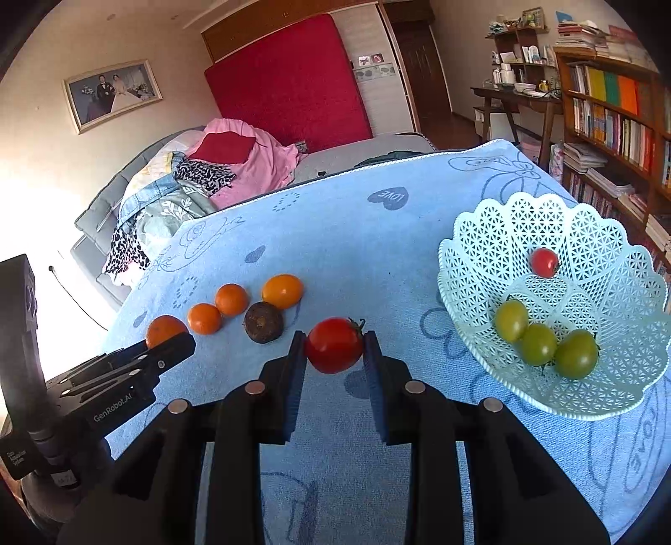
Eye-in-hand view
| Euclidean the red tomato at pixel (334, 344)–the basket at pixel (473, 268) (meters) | 0.148 |
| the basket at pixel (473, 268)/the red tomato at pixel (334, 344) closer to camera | red tomato |
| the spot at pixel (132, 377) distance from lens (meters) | 0.092 |
